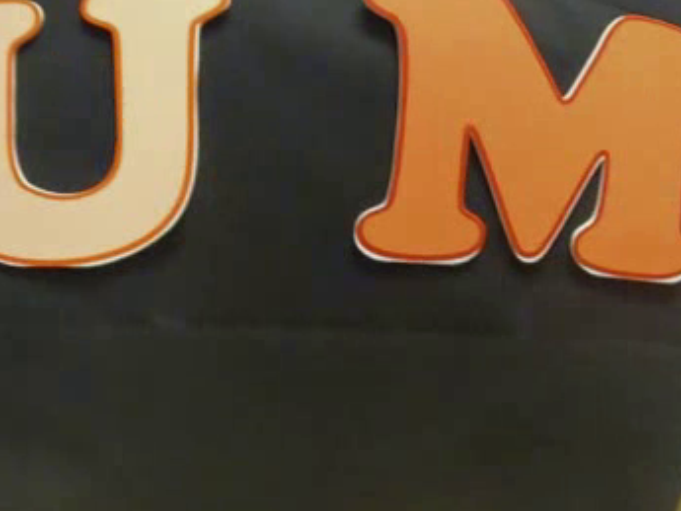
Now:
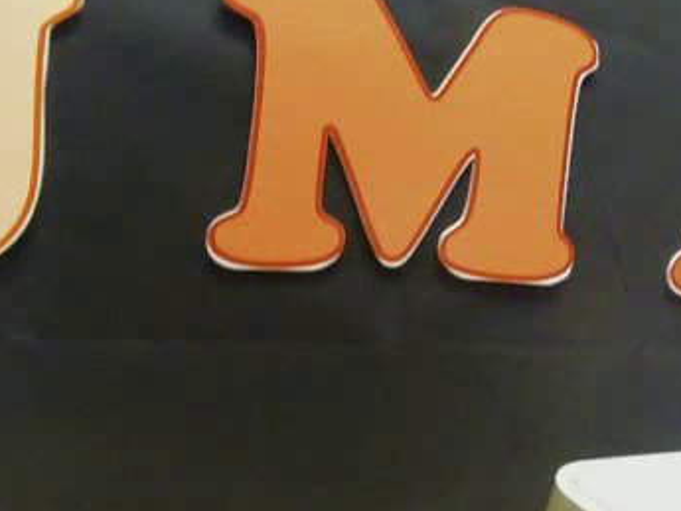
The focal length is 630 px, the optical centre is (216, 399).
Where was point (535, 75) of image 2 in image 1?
[657, 81]
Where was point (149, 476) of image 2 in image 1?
[289, 463]
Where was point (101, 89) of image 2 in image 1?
[251, 86]
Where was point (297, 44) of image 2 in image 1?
[436, 47]
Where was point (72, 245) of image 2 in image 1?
[222, 236]
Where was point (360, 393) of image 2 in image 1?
[496, 386]
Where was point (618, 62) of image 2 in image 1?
out of view
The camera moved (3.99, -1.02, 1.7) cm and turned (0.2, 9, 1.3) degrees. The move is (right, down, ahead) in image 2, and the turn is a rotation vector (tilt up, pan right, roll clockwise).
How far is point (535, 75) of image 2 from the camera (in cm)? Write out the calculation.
In image 1: (657, 81)
Lens distortion: too large to triangulate
Depth by eye ~ 45.3 cm
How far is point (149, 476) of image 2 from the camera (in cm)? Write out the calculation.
In image 1: (289, 463)
Lens distortion: too large to triangulate
Depth by eye ~ 58.4 cm
